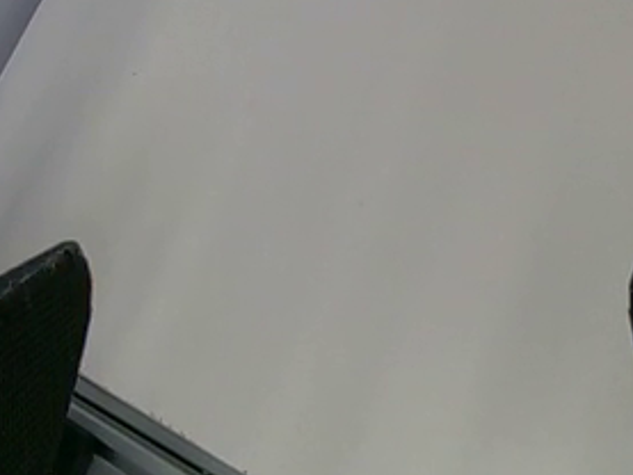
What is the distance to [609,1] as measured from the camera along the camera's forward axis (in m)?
0.47

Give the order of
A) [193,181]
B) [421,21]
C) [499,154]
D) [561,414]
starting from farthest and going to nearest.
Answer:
[193,181] → [421,21] → [499,154] → [561,414]

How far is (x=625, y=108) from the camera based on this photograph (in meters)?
0.44

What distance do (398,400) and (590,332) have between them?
0.354ft

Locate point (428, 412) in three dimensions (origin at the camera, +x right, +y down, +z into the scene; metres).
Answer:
(0.057, 0.087, 0.457)

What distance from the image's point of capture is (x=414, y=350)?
47.4cm

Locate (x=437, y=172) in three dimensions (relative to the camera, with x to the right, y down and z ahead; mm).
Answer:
(69, -37, 503)

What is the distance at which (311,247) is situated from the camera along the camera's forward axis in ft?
1.79

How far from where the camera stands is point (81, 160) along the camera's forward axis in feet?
2.41

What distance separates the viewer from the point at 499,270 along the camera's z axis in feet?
1.50

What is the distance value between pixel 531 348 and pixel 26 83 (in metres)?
0.59

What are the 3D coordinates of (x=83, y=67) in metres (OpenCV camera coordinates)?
(-0.205, -0.151, 0.791)

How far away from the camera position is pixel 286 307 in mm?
539

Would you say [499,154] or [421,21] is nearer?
[499,154]

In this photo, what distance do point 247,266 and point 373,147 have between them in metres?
0.11

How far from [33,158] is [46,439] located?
0.69 m

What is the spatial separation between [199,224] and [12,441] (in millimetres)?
499

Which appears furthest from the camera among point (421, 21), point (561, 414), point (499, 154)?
point (421, 21)

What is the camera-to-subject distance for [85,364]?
635mm

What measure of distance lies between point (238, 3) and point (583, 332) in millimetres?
391

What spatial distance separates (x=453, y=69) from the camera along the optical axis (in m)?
0.52

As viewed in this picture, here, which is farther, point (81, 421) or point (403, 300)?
point (81, 421)
